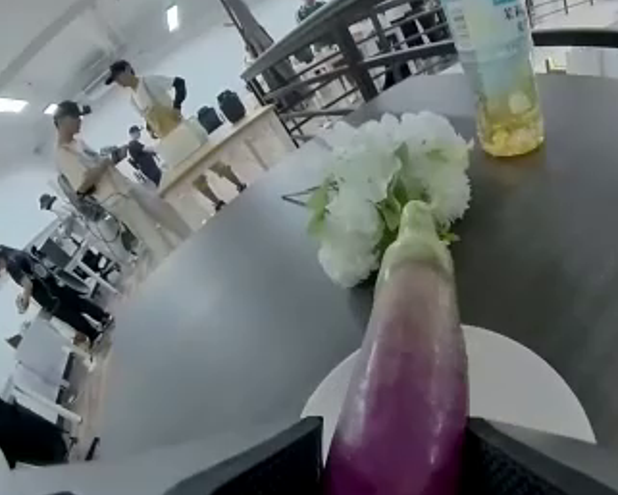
1. Is it the point at (x=153, y=311) or the plate at (x=536, y=374) that's closer to the camera? Reply in plain English.
The plate at (x=536, y=374) is closer.
2. Compute the depth of the point at (x=164, y=416) in camera coordinates. Reply in plain English.
It's roughly 251 mm from the lens.
3. What's the distance to the point at (x=411, y=388) from the camera position? Reply in plain English.
69 mm or so.
4. The point at (x=582, y=351) vs the point at (x=505, y=158): is the first one farther from the camera?
No
5. Depth to the point at (x=332, y=289), please. Reply in plain English.
Looks like 239 mm.
6. the depth at the point at (x=203, y=372)? Reply in plain English.
262 mm, roughly.
